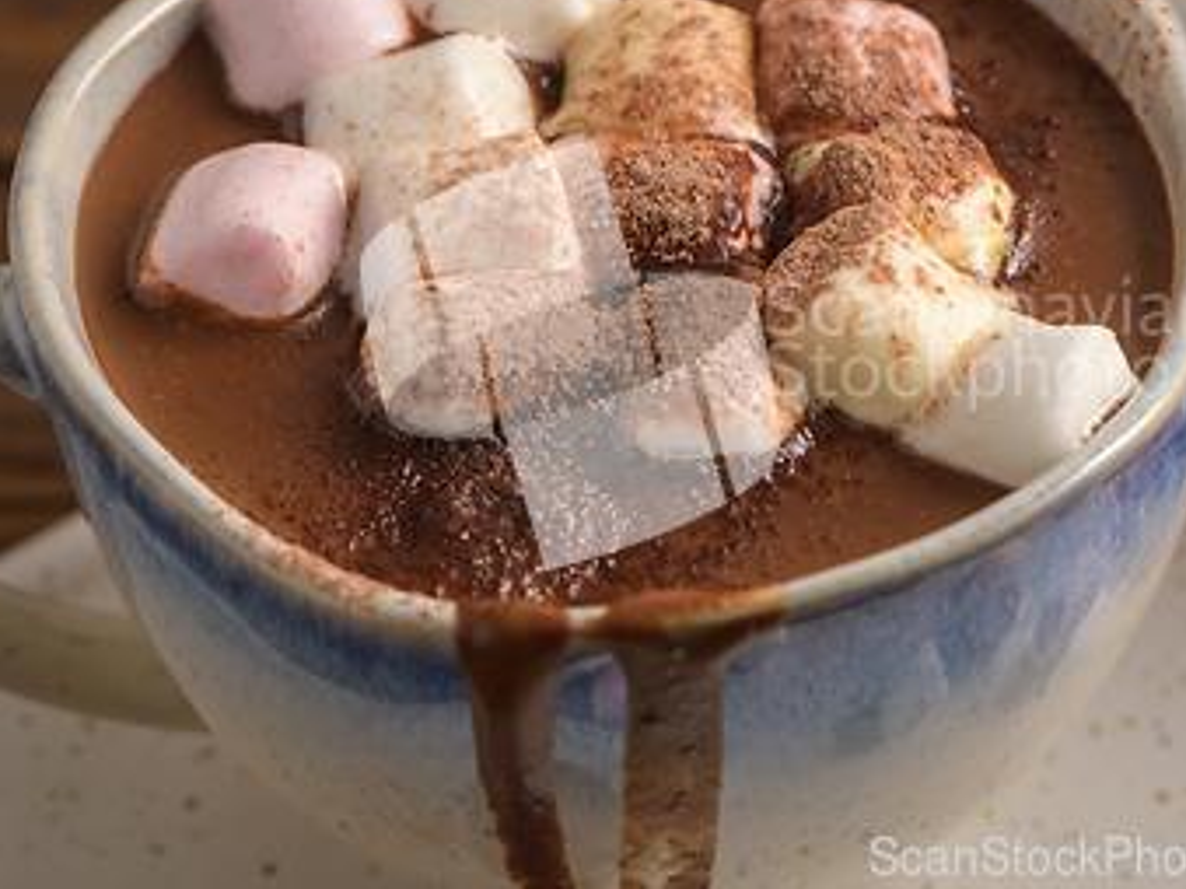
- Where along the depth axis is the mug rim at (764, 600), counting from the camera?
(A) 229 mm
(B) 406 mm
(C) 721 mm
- (A)
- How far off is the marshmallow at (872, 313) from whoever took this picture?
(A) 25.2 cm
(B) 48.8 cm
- (A)
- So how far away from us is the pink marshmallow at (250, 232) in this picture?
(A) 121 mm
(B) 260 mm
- (B)
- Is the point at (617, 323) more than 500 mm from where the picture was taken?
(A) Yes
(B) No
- (B)
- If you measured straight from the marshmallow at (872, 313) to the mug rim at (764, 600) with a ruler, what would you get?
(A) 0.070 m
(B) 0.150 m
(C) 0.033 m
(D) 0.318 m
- (C)
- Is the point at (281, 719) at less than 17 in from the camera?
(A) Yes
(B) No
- (A)
